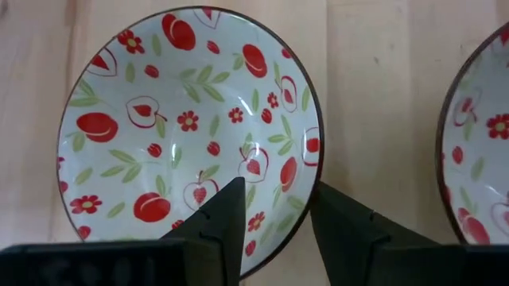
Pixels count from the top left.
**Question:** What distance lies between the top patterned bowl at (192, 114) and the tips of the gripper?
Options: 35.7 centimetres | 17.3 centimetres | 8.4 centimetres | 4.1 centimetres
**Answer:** 8.4 centimetres

